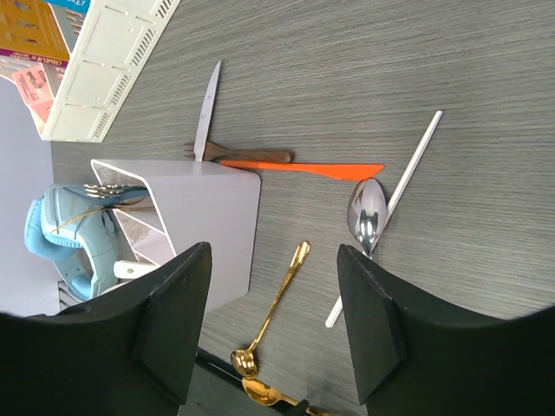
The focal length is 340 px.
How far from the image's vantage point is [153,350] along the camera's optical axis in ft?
0.27

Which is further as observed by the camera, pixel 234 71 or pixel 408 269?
pixel 234 71

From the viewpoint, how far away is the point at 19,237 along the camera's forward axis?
705mm

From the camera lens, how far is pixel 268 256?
0.36m

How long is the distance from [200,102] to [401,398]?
0.39 meters

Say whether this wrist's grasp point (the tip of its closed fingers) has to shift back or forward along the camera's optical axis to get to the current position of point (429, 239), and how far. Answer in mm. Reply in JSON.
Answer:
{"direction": "forward", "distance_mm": 110}

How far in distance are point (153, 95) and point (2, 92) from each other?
42.2cm

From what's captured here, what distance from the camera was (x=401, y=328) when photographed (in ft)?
0.23

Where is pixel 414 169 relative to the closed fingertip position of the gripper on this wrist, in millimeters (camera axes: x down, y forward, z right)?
(-47, 111, 107)

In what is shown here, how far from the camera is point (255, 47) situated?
0.34 meters

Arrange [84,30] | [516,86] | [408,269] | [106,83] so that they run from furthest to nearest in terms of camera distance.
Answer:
[106,83] → [84,30] → [408,269] → [516,86]

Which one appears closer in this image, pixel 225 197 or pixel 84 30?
pixel 225 197

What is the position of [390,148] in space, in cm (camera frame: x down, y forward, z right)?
(-4.7, 27.0, 8.9)

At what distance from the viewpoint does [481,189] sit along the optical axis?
0.767ft

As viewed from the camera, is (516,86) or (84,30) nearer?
(516,86)

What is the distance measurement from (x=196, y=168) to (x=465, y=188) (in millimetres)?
234

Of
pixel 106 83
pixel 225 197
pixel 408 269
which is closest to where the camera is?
pixel 408 269

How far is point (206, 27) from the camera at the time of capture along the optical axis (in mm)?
383

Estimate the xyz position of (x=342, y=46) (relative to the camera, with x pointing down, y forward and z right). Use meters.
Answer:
(-0.136, 0.285, 0.053)

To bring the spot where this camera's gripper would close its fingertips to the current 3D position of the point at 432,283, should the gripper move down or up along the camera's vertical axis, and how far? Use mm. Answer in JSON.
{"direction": "down", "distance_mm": 41}

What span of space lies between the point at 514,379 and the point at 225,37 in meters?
0.39

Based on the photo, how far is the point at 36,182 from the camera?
0.72 m

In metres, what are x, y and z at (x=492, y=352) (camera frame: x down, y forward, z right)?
(0.020, 0.046, 0.029)

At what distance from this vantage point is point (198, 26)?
391 mm

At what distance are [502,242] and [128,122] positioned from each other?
49.4cm

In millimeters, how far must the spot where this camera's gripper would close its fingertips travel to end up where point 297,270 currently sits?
199

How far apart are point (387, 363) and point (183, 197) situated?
0.757 feet
